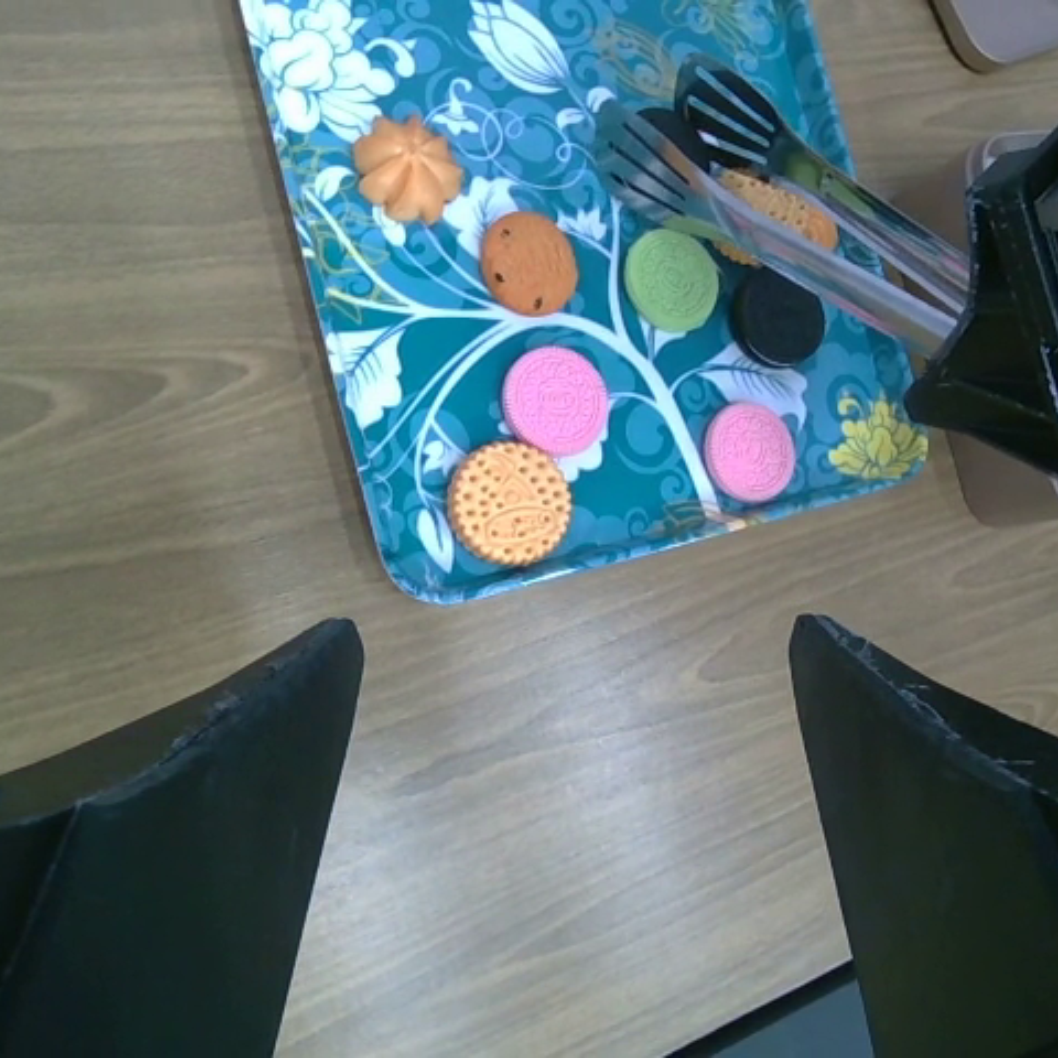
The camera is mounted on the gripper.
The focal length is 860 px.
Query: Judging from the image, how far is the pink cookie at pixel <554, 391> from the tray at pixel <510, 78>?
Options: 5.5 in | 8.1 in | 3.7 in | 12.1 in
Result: 5.5 in
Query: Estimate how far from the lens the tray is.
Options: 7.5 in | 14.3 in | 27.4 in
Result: 14.3 in
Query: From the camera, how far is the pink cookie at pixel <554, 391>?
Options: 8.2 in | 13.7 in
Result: 13.7 in
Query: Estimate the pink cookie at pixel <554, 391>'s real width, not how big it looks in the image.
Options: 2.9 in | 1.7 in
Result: 1.7 in
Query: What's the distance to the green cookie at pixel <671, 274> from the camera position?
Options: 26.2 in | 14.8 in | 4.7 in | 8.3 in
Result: 14.8 in
